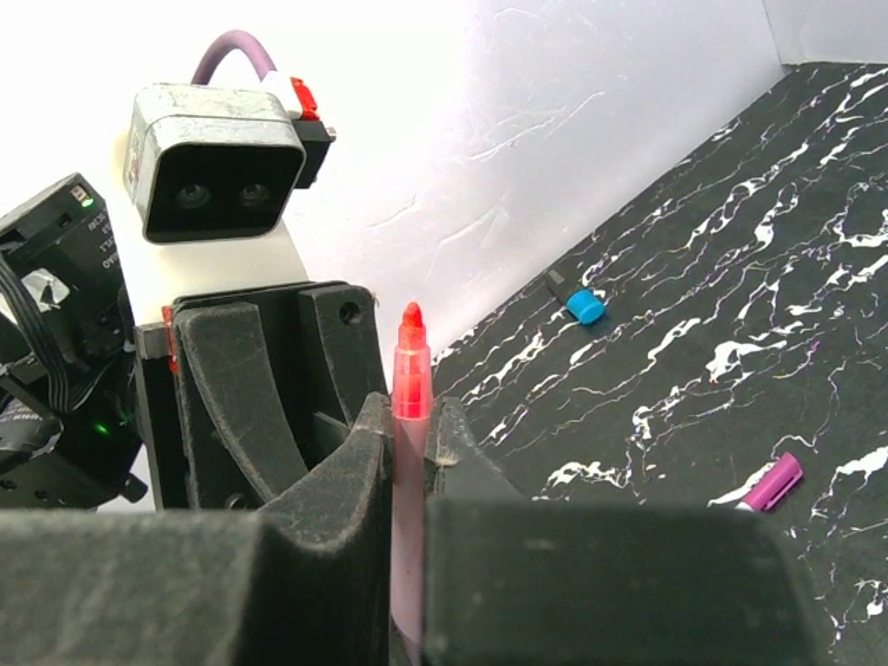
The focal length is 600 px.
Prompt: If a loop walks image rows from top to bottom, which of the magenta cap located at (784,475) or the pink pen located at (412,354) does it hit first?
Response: the pink pen

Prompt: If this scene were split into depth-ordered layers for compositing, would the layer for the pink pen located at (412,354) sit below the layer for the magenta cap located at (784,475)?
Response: no

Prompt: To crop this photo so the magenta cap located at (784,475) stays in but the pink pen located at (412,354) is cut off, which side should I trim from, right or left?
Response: left

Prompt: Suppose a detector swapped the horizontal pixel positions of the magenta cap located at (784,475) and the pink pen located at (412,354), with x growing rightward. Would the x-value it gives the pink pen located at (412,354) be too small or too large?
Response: too large

